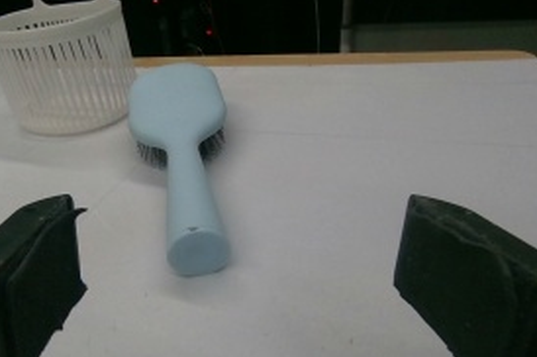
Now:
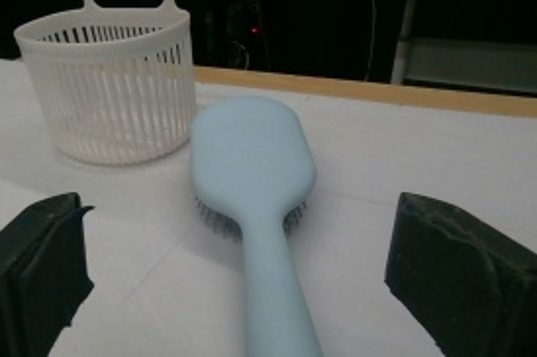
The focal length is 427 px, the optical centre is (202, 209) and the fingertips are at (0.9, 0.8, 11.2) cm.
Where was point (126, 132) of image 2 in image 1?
[80, 110]
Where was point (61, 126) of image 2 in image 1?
[25, 112]
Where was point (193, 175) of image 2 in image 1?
[130, 124]
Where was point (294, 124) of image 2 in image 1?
[211, 78]
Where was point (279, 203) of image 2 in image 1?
[195, 131]
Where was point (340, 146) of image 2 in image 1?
[257, 98]
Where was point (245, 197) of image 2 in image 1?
[168, 129]
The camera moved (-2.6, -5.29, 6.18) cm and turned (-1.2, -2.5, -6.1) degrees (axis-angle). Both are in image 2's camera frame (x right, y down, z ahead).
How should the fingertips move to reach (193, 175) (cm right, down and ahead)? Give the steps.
Same point in image 1: (130, 124)
Lens distortion: small
Without the rotation = (130, 124) rotated by (1.2, 2.5, 6.1) degrees = (159, 109)
Disparity in y = 109 - 175 = -66 px
Pixels from centre = 109 - 209 = -100 px
Depth = (focal length * move down - pixels from centre * move ahead) / disparity = (427 * (-5.29) - (-100) * 6.18) / (-66) = (-2258.83 - (-618)) / (-66) = -1640.83 / (-66) = 24.9 cm
Right of the camera = (x - centre x) * depth / focal length = (193 - 202) * 24.9 / 427 = -0.5 cm
Down from the camera = (y - centre y) * depth / focal length = (175 - 209) * 24.9 / 427 = -2.0 cm
From the fingertips = (right, down, depth) - fingertips = (-0.5, -2.0, 24.9) - (0.9, 0.8, 11.2) = (-1.4, -2.8, 13.7) cm
Between the fingers? no
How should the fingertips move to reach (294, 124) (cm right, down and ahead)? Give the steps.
Same point in image 1: (211, 78)
Lens distortion: small
Without the rotation = (211, 78) rotated by (1.2, 2.5, 6.1) degrees = (244, 71)
Disparity in y = 71 - 124 = -53 px
Pixels from centre = 71 - 209 = -138 px
Depth = (focal length * move down - pixels from centre * move ahead) / disparity = (427 * (-5.29) - (-138) * 6.18) / (-53) = (-2258.83 - (-852.84)) / (-53) = -1405.99 / (-53) = 26.5 cm
Right of the camera = (x - centre x) * depth / focal length = (294 - 202) * 26.5 / 427 = 5.7 cm
Down from the camera = (y - centre y) * depth / focal length = (124 - 209) * 26.5 / 427 = -5.3 cm
From the fingertips = (right, down, depth) - fingertips = (5.7, -5.3, 26.5) - (0.9, 0.8, 11.2) = (4.8, -6.1, 15.3) cm
Between the fingers? no
